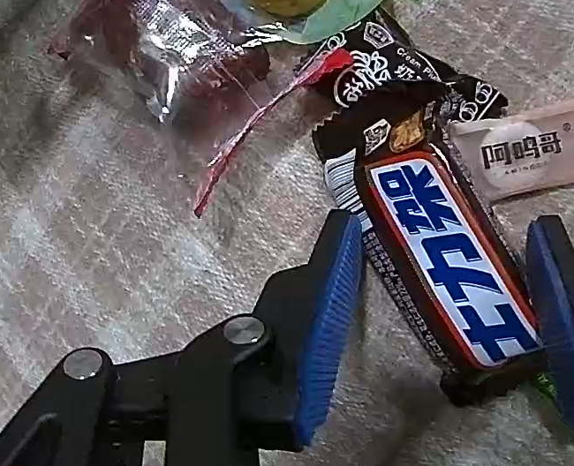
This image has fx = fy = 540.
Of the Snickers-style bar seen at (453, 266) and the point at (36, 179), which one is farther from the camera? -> point at (36, 179)
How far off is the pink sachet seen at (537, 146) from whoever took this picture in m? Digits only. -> 0.121
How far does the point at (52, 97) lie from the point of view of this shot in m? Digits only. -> 0.166
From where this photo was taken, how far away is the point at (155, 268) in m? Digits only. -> 0.156
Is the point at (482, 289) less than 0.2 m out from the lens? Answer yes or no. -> Yes
